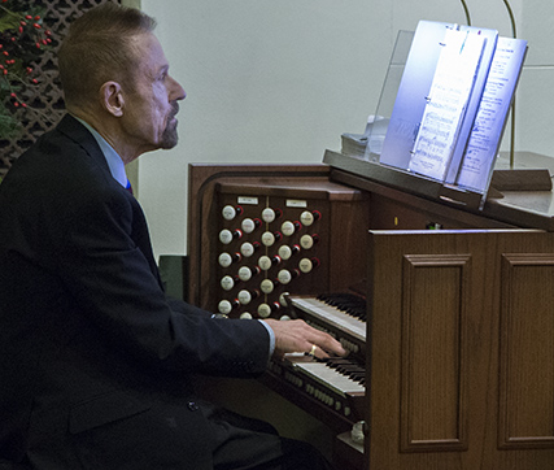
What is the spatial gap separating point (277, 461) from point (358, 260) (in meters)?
1.35

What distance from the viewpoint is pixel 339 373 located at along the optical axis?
5.77 meters

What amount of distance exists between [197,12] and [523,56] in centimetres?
248

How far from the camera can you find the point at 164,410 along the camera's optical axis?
17.5 feet

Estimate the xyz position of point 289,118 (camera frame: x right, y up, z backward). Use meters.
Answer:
(0.04, 0.32, -7.94)

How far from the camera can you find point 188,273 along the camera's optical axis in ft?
23.1

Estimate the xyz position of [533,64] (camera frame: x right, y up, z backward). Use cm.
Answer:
(72, 48, -812)

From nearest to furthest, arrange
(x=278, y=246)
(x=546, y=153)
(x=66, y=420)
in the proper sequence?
(x=66, y=420)
(x=278, y=246)
(x=546, y=153)

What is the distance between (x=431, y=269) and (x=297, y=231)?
6.17ft

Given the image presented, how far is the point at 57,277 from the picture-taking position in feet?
17.3

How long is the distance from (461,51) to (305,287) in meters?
1.07

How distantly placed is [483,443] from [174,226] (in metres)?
2.86

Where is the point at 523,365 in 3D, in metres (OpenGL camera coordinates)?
(0.43, -0.23, -5.08)

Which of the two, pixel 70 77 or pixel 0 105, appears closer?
pixel 70 77

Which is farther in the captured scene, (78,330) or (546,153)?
(546,153)

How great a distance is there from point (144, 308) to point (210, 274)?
5.44ft

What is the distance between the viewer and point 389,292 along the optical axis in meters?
4.93

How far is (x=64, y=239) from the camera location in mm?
5229

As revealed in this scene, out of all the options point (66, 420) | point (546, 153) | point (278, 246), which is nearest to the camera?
point (66, 420)

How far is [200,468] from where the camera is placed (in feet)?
17.4

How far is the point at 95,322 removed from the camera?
5.28 m

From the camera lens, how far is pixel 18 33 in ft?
24.2
